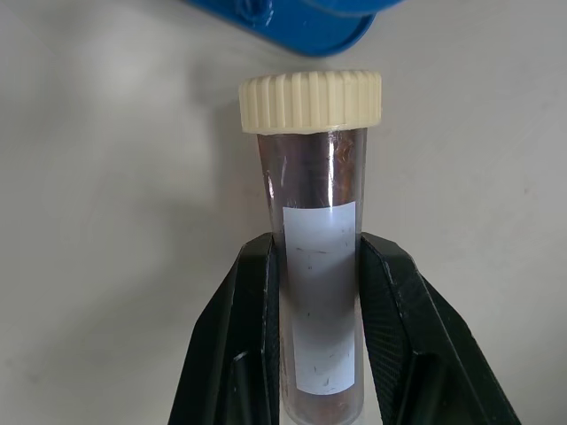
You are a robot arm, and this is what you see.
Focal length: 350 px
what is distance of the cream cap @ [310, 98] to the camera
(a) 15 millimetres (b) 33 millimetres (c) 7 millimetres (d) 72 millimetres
d
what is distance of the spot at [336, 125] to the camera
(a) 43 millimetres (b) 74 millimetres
b
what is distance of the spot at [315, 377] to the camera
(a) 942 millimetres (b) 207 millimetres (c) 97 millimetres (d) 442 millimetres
c
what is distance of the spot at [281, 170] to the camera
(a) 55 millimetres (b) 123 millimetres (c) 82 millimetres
c
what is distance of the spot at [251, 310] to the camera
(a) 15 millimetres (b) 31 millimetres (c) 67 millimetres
c
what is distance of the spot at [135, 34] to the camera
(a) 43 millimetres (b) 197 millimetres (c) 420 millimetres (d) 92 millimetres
d
